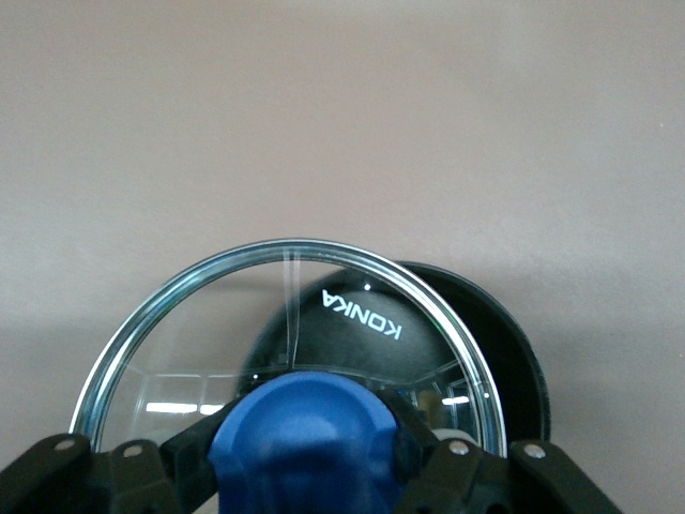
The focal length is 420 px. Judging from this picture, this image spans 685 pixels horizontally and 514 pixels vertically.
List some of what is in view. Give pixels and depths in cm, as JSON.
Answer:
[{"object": "lid", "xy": [214, 321], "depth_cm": 28.4}, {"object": "pot", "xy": [514, 353], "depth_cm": 26.6}]

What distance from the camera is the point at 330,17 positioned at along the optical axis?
0.322 metres

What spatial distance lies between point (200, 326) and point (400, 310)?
0.148m

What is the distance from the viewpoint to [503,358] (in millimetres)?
267

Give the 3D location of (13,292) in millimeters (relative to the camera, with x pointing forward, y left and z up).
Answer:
(279, 226, -21)

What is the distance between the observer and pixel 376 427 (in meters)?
0.123

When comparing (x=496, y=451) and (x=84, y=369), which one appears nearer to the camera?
(x=496, y=451)

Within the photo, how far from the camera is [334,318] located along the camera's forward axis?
21.5cm

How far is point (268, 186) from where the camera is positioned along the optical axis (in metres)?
0.304

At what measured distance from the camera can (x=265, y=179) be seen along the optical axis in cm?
30.4

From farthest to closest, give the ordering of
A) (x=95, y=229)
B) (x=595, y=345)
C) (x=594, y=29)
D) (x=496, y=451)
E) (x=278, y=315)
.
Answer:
(x=594, y=29) → (x=595, y=345) → (x=95, y=229) → (x=278, y=315) → (x=496, y=451)

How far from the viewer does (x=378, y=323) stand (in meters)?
0.212

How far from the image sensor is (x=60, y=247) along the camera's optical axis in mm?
285

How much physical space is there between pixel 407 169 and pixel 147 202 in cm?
19.1

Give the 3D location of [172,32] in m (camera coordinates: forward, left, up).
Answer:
(0.308, 0.130, 0.171)

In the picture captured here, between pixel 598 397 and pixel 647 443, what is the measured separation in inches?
2.00

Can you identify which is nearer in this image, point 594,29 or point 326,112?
point 326,112

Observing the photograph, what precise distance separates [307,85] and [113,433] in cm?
28.0
